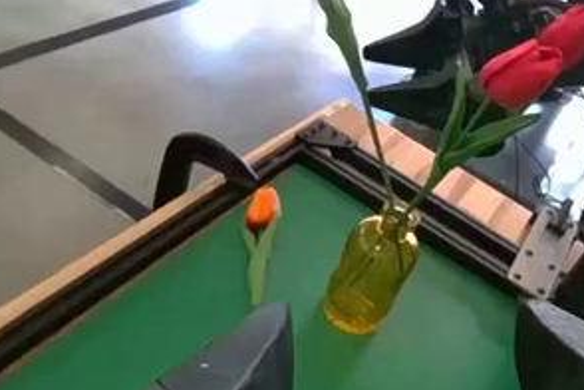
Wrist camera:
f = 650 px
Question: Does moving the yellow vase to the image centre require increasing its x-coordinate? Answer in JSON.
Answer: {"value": "no"}

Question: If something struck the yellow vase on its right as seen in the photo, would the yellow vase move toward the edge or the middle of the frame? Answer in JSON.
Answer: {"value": "the middle"}

